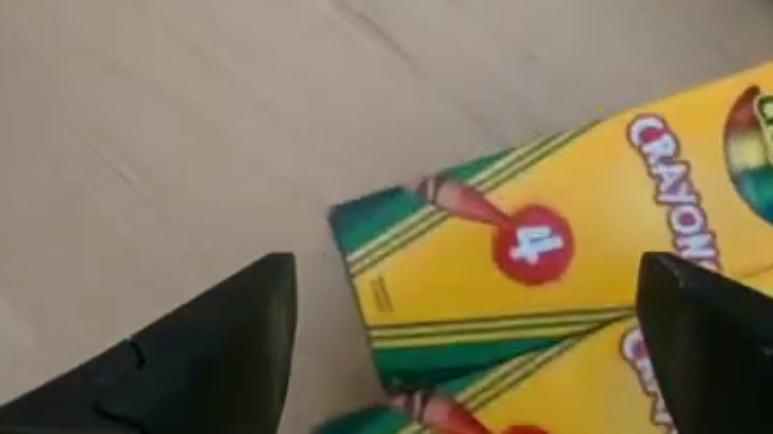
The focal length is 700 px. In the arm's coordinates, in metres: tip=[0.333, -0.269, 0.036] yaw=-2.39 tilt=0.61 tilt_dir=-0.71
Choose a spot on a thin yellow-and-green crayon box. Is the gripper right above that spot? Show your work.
Thin yellow-and-green crayon box: pixel (493, 252)
Spot straight below the gripper: (466, 288)
Error right in the image ≈ 0.005 m
Error up in the image ≈ 0.006 m
Image right, in the arm's axes = (cos(yaw), sin(yaw)) = (cos(-2.39), sin(-2.39)) = (-0.731, -0.683)
Image up, in the arm's axes = (-sin(yaw), cos(yaw)) = (0.683, -0.731)
Move = error right * image right + error up * image up = 0.005 * (-0.731, -0.683) + 0.006 * (0.683, -0.731) = (0.000, -0.008) m
Goal = tip + move = (0.333, -0.269) + (0.000, -0.008) = (0.333, -0.277) m
Distance to move = sqrt(0.000^2 + (-0.008)^2) = 0.008 m
Lined up (within 0.02 m)? 0.008 < 0.02, so yes
